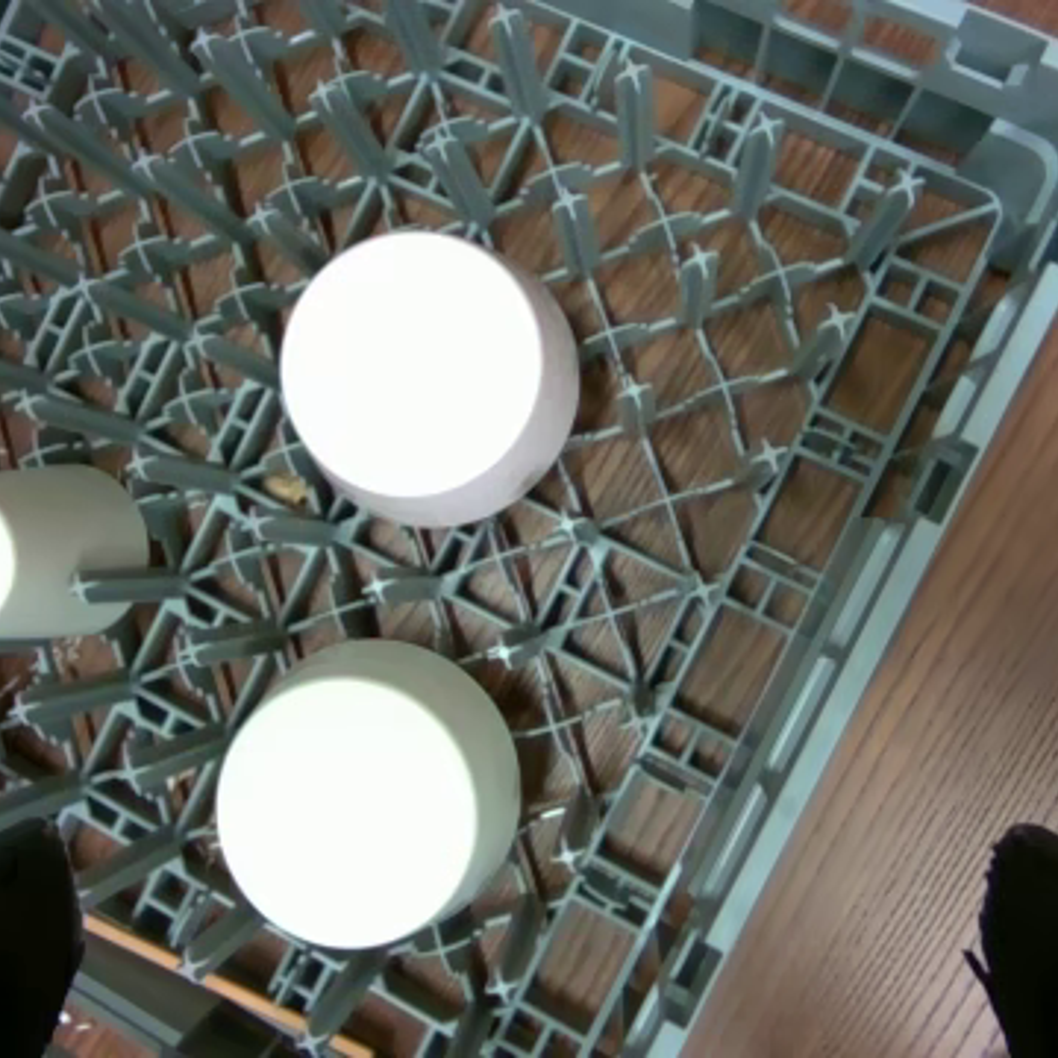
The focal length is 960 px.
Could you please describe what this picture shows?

Pale, rounded, cup-like objects sit among the upright prongs of a grey-green plastic rack on a brown wood-grain surface, with dark gripper tips at the lower edges.

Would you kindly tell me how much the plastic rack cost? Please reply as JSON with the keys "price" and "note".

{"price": null, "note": "The price can't be told from the photo."}

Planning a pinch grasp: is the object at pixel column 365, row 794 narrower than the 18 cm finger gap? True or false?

True

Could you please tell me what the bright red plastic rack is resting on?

The rack is actually grey-green rather than bright red, and it rests on a brown wood-grain surface.

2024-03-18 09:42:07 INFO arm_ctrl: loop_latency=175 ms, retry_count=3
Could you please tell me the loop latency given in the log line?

175 ms

